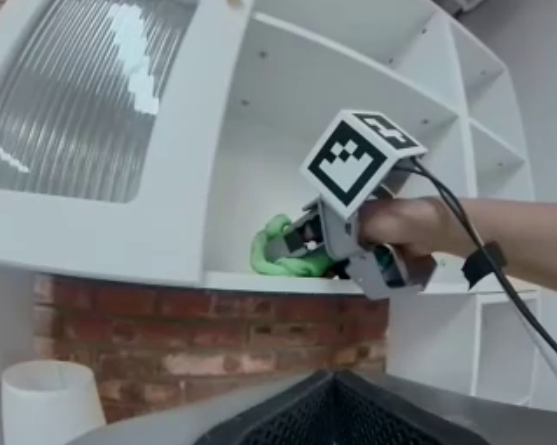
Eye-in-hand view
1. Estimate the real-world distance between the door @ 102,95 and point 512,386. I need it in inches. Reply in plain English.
It's about 36.0 in.
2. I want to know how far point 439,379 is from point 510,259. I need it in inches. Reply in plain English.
They're about 14.3 in apart.
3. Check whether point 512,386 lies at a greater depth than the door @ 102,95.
yes
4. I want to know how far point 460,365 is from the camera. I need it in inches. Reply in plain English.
I'd estimate 13.5 in.
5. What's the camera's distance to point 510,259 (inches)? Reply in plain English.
It's 6.1 in away.
